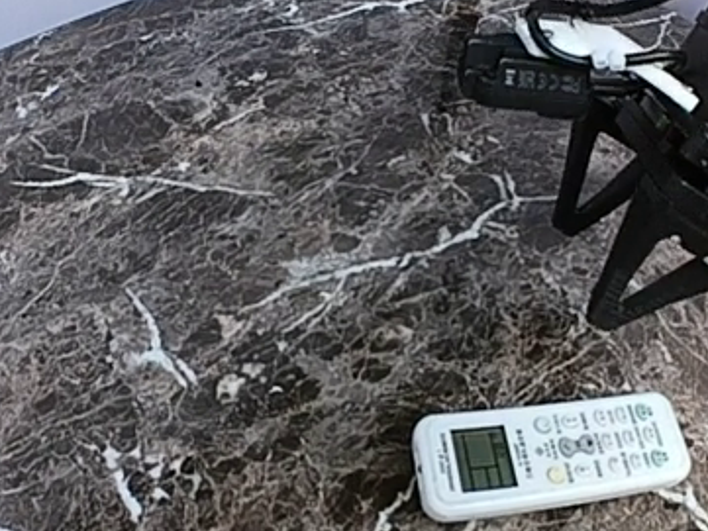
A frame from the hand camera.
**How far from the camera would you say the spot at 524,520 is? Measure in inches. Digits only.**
11.2

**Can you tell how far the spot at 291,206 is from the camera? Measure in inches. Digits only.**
15.7

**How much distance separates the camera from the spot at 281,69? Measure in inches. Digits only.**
19.3

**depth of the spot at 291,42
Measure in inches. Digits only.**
20.3

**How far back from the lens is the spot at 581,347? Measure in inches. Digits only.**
13.8

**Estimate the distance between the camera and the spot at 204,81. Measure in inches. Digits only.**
18.7

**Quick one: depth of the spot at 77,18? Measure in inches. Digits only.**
21.8

